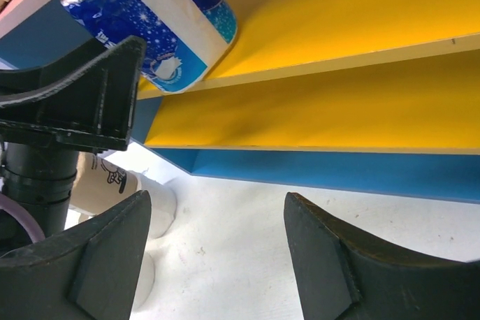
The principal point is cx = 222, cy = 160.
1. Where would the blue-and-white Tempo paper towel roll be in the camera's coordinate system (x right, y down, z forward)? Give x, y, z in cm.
-3.0, -10.8, 23.7
